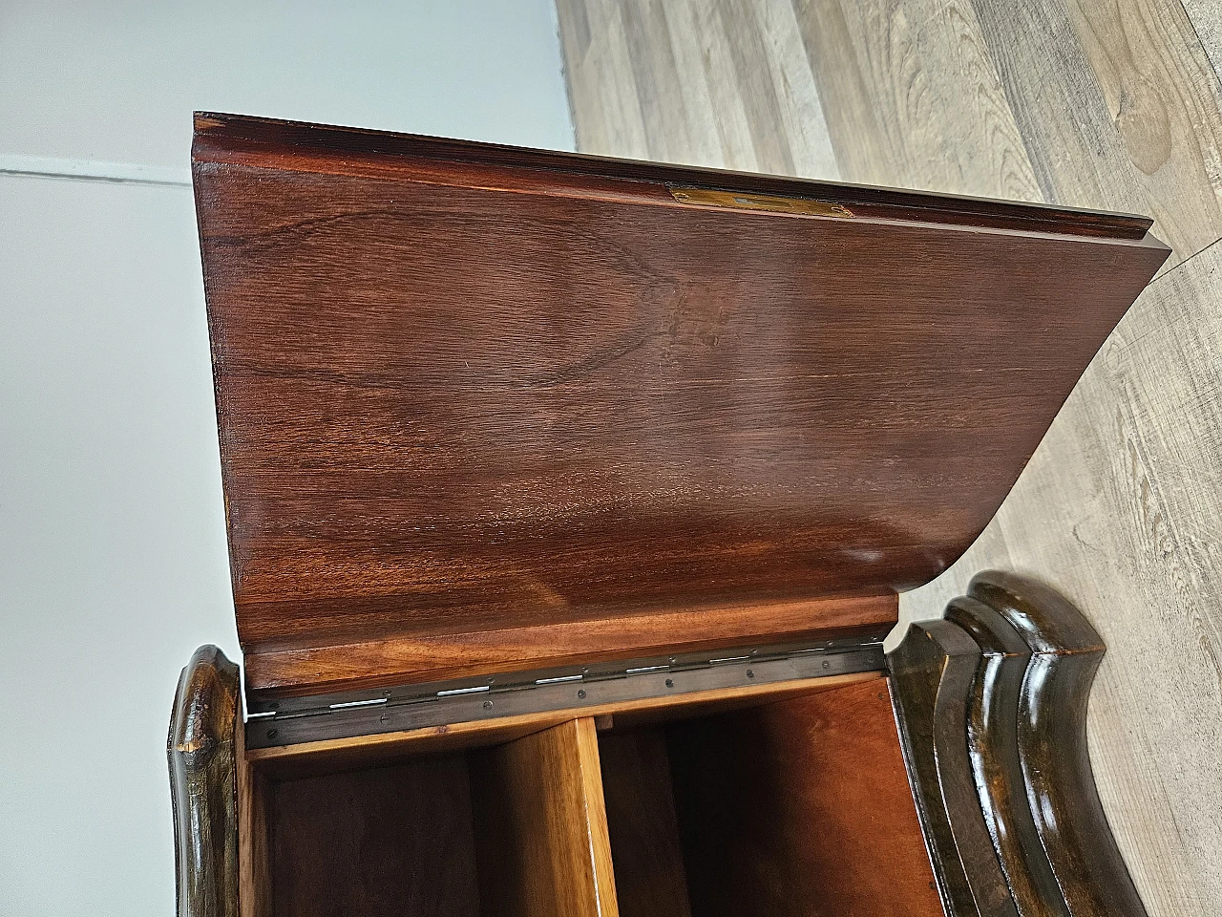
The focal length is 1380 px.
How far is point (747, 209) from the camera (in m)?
0.605
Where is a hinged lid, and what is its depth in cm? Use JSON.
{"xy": [611, 394], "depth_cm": 65.5}
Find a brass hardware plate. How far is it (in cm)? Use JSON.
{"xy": [758, 203], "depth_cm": 61.6}
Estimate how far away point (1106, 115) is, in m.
0.923
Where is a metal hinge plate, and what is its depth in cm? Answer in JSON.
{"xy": [549, 689], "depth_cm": 80.5}
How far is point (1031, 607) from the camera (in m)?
0.930
